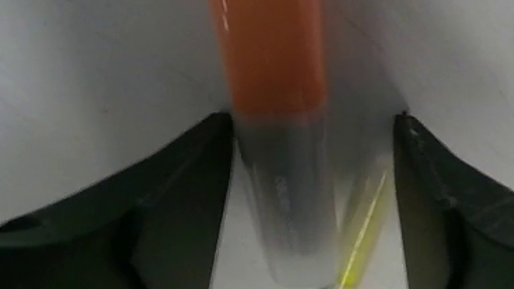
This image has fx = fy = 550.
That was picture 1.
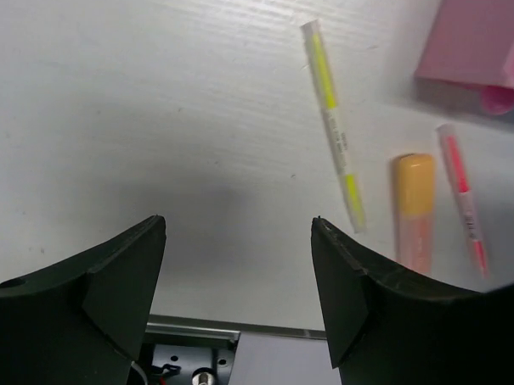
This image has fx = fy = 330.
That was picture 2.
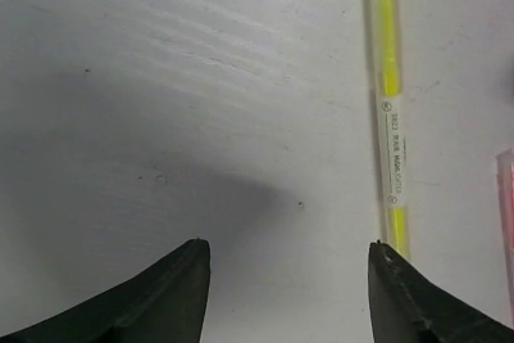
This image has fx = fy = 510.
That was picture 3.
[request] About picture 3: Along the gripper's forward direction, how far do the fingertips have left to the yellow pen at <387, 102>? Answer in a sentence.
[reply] Projected onto the approach axis, the distance from the fingertips to the yellow pen at <387, 102> comes to 6.1 centimetres.
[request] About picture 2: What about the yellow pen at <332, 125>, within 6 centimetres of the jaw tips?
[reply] No
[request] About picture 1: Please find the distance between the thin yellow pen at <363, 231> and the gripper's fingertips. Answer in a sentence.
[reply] The gap between the jaw tips and the thin yellow pen at <363, 231> is about 4.9 centimetres.
